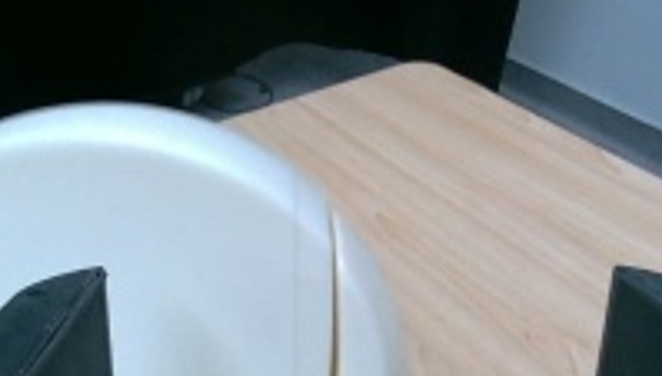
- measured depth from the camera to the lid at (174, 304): 13 centimeters.
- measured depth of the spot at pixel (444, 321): 38 centimeters.
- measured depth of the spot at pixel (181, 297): 13 centimeters.
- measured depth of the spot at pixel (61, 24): 130 centimeters.
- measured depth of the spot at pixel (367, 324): 13 centimeters.
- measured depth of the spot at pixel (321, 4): 165 centimeters.
